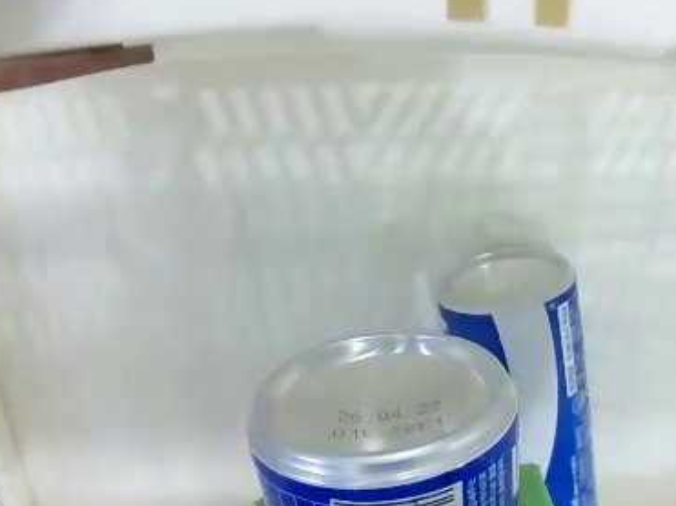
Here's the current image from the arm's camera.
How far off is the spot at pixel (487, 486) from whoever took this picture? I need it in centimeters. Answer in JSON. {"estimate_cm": 10.3}
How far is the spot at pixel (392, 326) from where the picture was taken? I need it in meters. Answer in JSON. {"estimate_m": 0.266}
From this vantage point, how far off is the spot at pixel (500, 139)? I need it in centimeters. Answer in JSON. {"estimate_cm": 24.6}
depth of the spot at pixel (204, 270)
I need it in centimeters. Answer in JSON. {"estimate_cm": 25.3}
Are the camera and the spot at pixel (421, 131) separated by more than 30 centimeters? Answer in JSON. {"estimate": false}
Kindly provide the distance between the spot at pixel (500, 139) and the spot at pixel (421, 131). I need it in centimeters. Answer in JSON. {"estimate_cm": 3.1}
